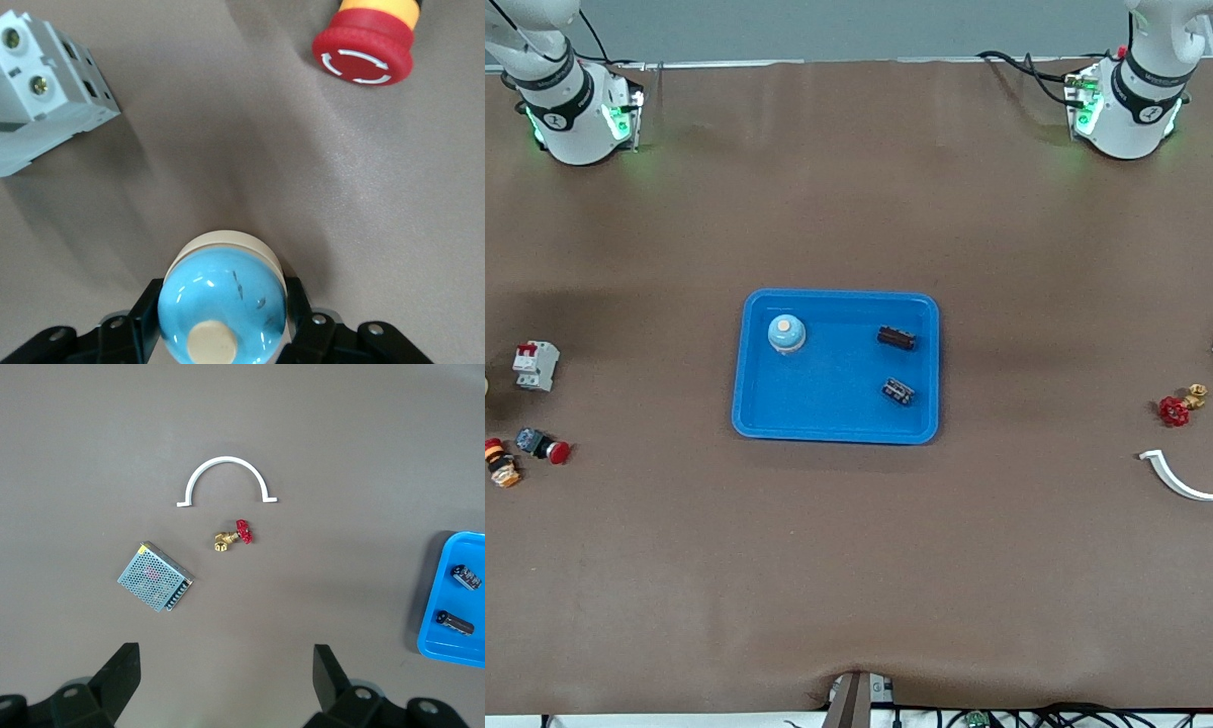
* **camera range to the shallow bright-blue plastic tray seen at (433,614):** 60.5 cm.
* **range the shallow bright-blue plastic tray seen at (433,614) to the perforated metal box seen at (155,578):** 58.1 cm.
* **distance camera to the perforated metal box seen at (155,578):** 60.6 cm.
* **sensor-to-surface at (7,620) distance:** 68.5 cm.
